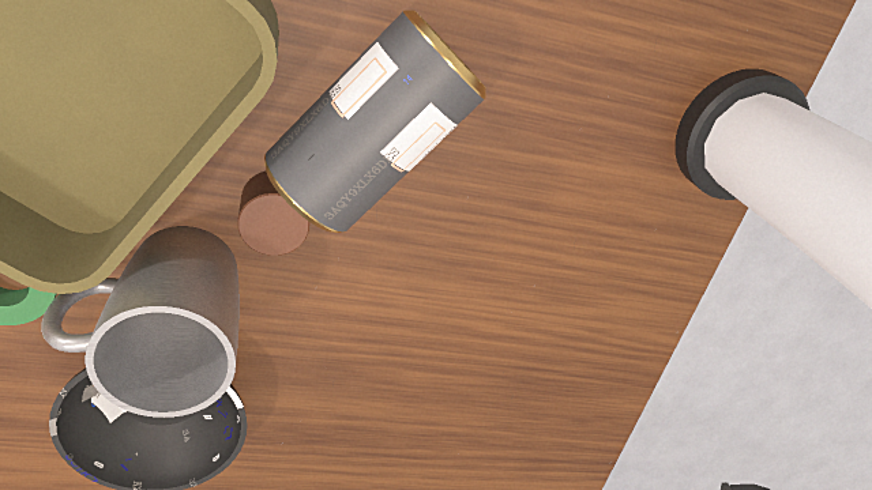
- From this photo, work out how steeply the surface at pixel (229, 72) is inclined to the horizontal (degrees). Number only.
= 0
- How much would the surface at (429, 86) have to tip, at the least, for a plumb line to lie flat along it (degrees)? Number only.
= 82
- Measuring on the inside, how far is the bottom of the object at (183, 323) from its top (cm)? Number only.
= 9.7
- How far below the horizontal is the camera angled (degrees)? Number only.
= 59
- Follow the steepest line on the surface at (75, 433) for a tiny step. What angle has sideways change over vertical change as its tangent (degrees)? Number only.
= 30
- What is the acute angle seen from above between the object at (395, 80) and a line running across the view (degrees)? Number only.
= 43
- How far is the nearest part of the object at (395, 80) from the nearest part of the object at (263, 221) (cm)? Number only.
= 0.4
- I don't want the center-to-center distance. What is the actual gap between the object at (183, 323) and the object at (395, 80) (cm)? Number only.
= 6.5
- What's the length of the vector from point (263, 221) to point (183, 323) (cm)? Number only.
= 10.4
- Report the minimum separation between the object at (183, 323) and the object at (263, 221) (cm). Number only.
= 2.1
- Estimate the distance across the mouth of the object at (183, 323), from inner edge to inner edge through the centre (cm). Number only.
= 6.9
